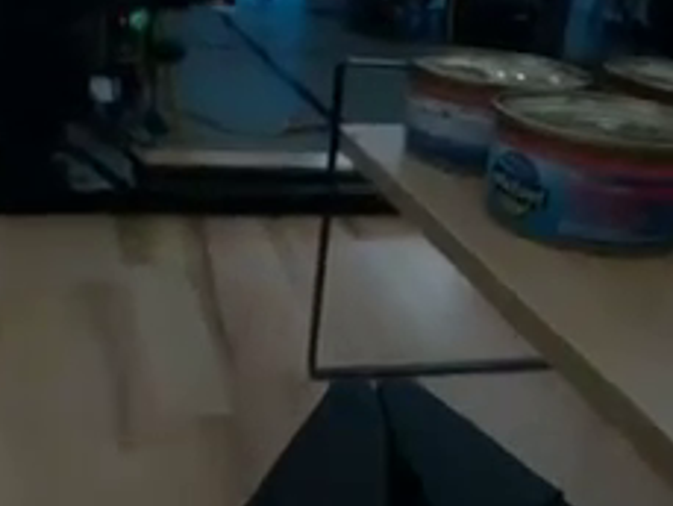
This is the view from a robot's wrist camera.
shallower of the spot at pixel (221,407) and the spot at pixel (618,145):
The spot at pixel (618,145).
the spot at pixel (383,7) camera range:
4064 millimetres.
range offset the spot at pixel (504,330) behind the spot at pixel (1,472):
205 millimetres.
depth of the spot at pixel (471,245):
348 millimetres.
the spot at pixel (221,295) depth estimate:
633 millimetres.
